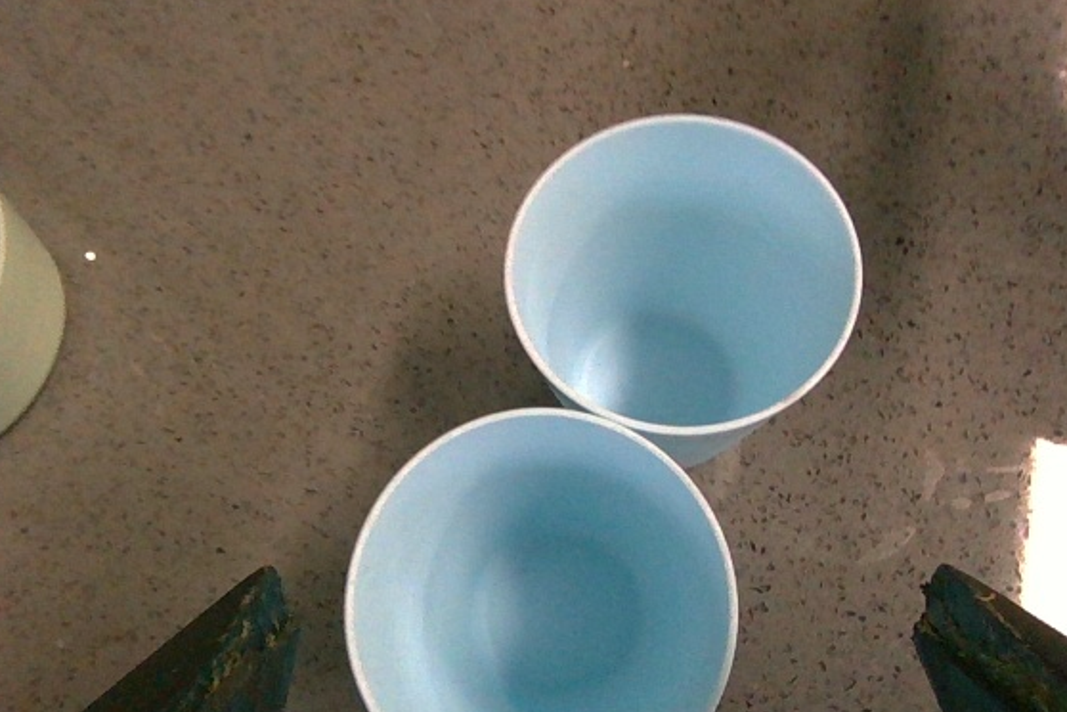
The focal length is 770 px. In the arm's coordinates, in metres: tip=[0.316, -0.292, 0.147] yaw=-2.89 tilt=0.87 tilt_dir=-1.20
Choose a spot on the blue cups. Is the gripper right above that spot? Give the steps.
Blue cups: pixel (544, 607)
Going straight down, the gripper lands at: (606, 634)
Offset right in the picture ≈ -0.018 m
Offset up in the picture ≈ 0.008 m
Picture right, in the arm's axes = (cos(yaw), sin(yaw)) = (cos(-2.89), sin(-2.89)) = (-0.969, -0.249)
Picture up, in the arm's axes = (-sin(yaw), cos(yaw)) = (0.249, -0.969)
Move = offset right · picture right + offset up · picture up = -0.018 · (-0.969, -0.249) + 0.008 · (0.249, -0.969) = (0.019, -0.003) m
New position = tip + move = (0.316, -0.292) + (0.019, -0.003) = (0.335, -0.295) m
Length of the move = √(0.019² + (-0.003)²) = 0.019 m
Lined up (within 0.02 m)? 0.019 < 0.02, so yes
